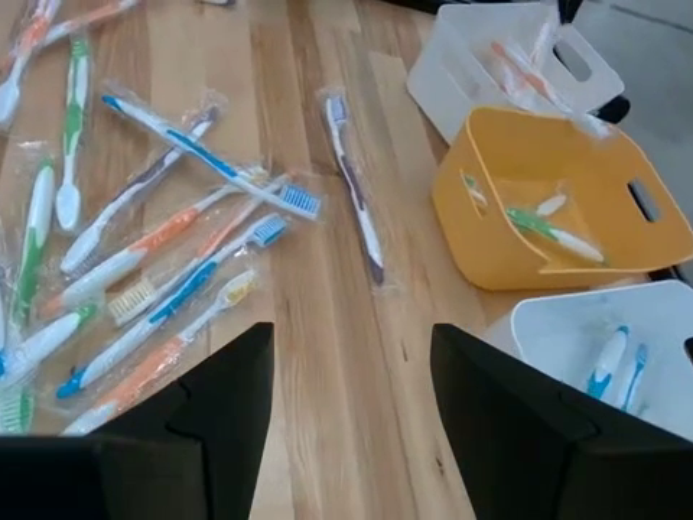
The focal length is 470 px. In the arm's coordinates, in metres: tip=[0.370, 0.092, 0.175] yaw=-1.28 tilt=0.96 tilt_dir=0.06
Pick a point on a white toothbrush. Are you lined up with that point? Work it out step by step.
White toothbrush: pixel (80, 67)
Going straight down, the gripper lands at: (222, 467)
Offset right in the picture ≈ -0.139 m
Offset up in the picture ≈ 0.273 m
Picture right, in the arm's axes = (cos(yaw), sin(yaw)) = (cos(-1.28), sin(-1.28)) = (0.287, -0.958)
Picture up, in the arm's axes = (-sin(yaw), cos(yaw)) = (0.958, 0.287)
Move = offset right * picture right + offset up * picture up = -0.139 * (0.287, -0.958) + 0.273 * (0.958, 0.287) = (0.222, 0.212) m
Goal = tip + move = (0.370, 0.092) + (0.222, 0.212) = (0.592, 0.304) m
Length of the move = sqrt(0.222^2 + 0.212^2) = 0.307 m
Lined up (within 0.02 m)? 0.307 >= 0.02, so no
